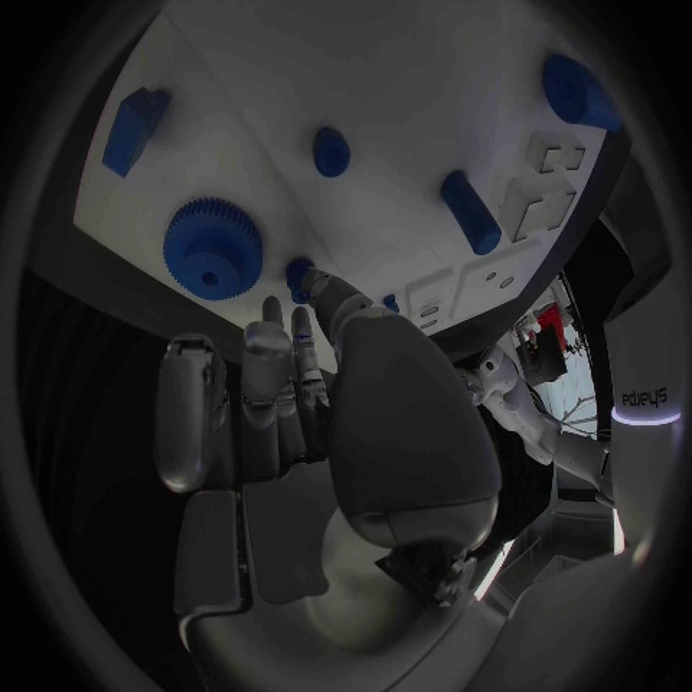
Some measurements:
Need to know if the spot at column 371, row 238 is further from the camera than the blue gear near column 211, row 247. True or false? true
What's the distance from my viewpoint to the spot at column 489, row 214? Its depth is about 7.0 cm.
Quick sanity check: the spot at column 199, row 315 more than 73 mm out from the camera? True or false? true
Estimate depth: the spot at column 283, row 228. Close to 10.7 cm.
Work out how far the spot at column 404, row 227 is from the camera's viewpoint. Approximately 10.9 cm.
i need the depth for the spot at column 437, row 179 It's about 8.2 cm away.
